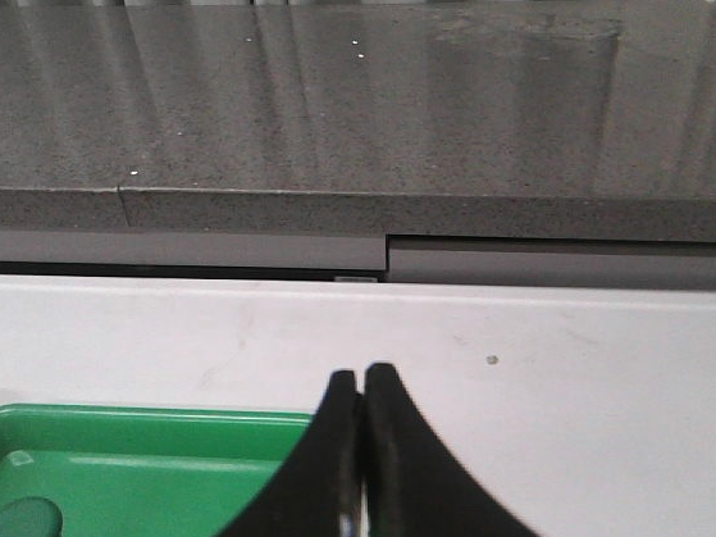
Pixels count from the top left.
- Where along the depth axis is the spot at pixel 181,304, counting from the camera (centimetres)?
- 56.0cm
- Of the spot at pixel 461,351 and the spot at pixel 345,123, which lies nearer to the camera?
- The spot at pixel 461,351
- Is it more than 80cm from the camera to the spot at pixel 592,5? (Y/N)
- Y
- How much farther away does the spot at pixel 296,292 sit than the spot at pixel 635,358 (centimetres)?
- 7.8cm
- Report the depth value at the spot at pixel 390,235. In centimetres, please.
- 55.6cm
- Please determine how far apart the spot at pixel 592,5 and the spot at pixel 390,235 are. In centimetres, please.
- 66.4cm
